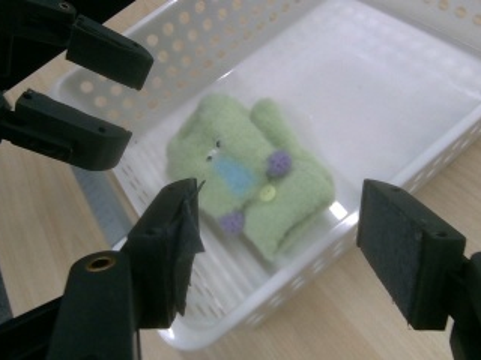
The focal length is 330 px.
Does the green fleece garment near (235,149) measure over 82 mm across? Yes or no?
yes
Which side of the green fleece garment near (235,149) is the white perforated basket near (391,75) on in the image, left or right?
right
The yellow button is the target. Which way does the white perforated basket near (391,75) have to move in the image to reach it, right or left?
left
Image-space vertical direction needed to move the yellow button onto the white perforated basket near (391,75): up or down?
up
Looking from the white perforated basket near (391,75) in the image, is the green fleece garment near (235,149) up or down?
down
